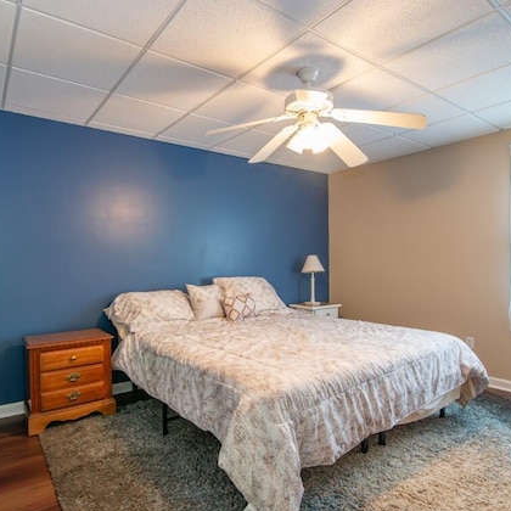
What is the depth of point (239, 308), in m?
3.404
